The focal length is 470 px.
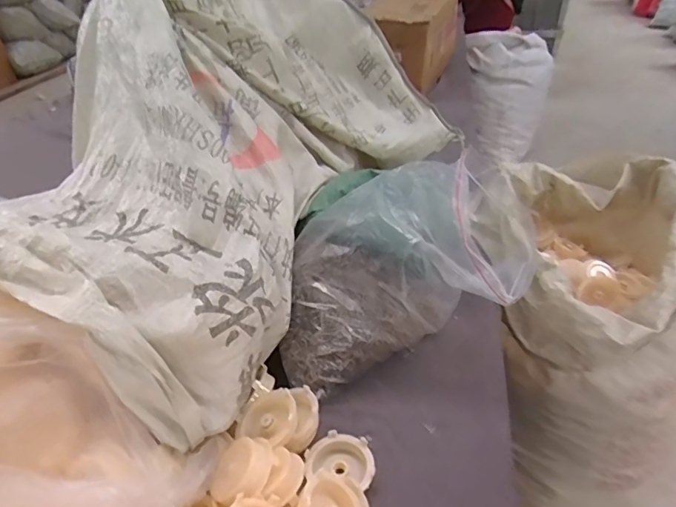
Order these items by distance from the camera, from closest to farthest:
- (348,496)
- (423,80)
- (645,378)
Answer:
1. (348,496)
2. (645,378)
3. (423,80)

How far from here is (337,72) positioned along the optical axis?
0.810 metres

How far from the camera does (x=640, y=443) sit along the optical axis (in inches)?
28.91

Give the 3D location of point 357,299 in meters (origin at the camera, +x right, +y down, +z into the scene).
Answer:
(0.019, 0.046, 0.467)

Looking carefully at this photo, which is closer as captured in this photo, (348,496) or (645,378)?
(348,496)

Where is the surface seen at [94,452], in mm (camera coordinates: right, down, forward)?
(-164, 134, 319)

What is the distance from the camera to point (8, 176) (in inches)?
36.21

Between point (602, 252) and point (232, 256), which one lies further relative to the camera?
point (602, 252)

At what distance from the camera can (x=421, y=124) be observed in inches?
32.73

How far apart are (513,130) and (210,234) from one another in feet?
7.823

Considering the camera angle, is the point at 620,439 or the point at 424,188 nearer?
the point at 424,188

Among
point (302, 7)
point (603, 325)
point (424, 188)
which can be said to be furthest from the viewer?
point (302, 7)

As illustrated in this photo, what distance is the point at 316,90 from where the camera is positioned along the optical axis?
0.739m

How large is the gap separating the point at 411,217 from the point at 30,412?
1.178 ft

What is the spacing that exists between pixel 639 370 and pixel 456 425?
383 millimetres

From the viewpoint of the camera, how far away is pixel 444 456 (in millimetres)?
421

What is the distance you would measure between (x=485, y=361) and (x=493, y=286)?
4.70 inches

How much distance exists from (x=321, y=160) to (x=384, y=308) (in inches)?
12.54

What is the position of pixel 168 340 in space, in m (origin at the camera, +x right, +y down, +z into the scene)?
(-0.125, 0.064, 0.350)

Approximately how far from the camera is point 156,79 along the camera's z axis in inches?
19.22

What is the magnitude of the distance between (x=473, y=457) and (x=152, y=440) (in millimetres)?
268

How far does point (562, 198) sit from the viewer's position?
0.875m

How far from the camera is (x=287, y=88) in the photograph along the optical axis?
720mm
